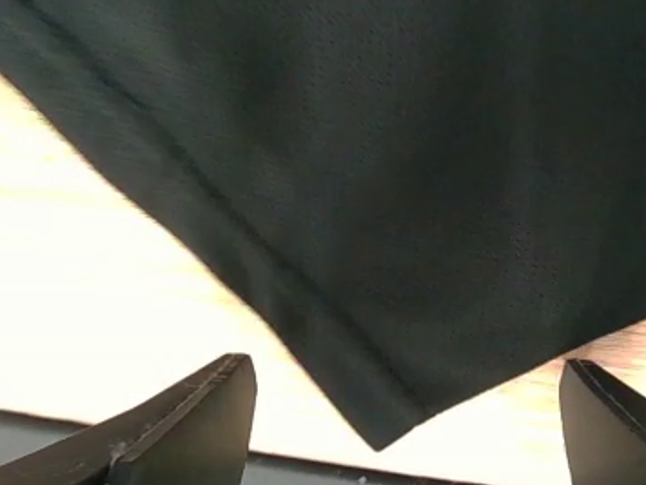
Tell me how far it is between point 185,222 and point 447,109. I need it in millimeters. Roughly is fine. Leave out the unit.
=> 61
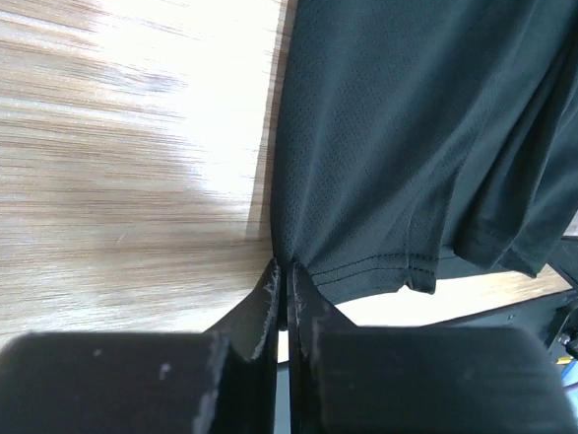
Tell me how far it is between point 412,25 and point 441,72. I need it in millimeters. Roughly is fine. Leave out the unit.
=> 26
